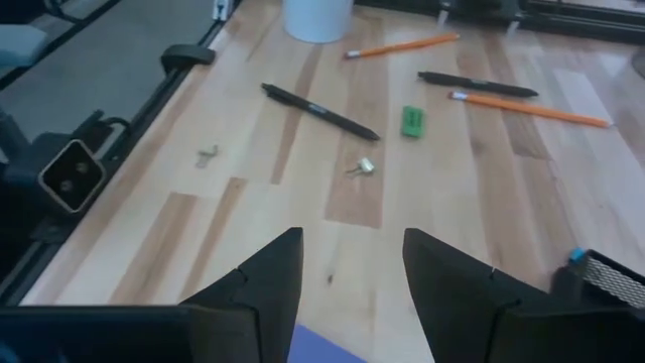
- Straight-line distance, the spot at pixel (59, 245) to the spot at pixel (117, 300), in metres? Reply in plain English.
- It comes to 0.068 metres.
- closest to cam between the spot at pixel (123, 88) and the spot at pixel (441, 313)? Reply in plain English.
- The spot at pixel (441, 313) is the nearer one.
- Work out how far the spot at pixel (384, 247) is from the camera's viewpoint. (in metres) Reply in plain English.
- Depth: 0.257 metres.
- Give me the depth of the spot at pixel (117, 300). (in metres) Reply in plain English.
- Looks like 0.217 metres.
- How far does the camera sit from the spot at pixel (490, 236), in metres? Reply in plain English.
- I'd say 0.270 metres.
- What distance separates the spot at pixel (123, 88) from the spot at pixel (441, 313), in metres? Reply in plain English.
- Around 1.945 metres, point to point.
